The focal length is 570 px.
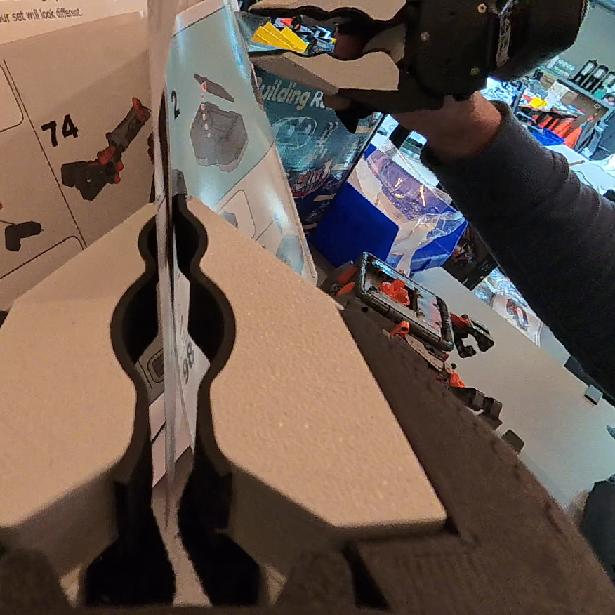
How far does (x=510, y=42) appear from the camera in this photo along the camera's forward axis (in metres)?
0.370

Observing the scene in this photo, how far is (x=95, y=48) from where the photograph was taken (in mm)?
180

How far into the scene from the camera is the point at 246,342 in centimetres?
8.9

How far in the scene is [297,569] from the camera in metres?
0.062

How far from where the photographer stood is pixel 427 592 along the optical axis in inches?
2.53

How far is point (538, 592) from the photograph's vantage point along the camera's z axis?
6.7 centimetres

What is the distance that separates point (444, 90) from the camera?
39.8 centimetres

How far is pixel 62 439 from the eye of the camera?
6.9 centimetres
